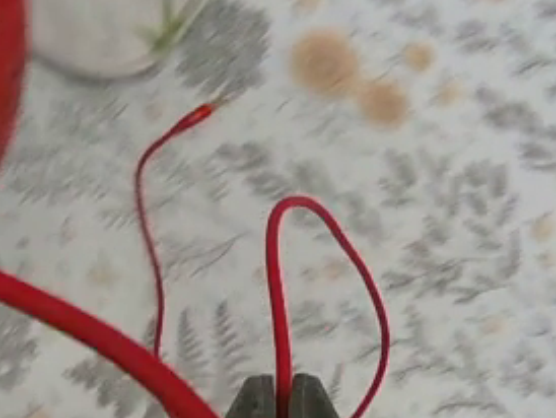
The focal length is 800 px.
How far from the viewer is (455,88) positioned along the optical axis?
1.589 feet

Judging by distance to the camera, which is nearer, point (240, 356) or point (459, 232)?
point (240, 356)

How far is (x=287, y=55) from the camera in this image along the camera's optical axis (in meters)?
0.468

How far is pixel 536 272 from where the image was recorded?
0.468 m

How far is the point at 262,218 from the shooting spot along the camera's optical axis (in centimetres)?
44.3

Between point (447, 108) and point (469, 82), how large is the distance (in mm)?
23

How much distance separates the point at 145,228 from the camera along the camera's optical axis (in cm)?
42.9

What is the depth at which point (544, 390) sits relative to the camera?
0.453 metres

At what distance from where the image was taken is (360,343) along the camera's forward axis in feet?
1.437

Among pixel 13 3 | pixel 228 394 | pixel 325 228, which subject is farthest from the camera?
pixel 325 228

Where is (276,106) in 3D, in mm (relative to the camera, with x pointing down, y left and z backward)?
(-57, 0, -460)

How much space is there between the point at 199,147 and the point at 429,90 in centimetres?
14.2

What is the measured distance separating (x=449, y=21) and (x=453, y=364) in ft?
0.678

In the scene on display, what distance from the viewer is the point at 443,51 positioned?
488 mm

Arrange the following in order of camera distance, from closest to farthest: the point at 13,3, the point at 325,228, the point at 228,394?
the point at 13,3 < the point at 228,394 < the point at 325,228

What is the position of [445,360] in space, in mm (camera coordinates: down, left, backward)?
(86, -95, -445)

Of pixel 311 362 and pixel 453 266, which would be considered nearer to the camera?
pixel 311 362

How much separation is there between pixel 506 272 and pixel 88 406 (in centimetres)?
24.8

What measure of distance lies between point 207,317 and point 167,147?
9.6 centimetres

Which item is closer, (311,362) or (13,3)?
(13,3)

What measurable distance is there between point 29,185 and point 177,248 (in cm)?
8.3

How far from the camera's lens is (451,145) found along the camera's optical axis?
18.73 inches

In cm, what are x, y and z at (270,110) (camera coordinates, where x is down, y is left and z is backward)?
(-5.4, 0.4, -45.8)
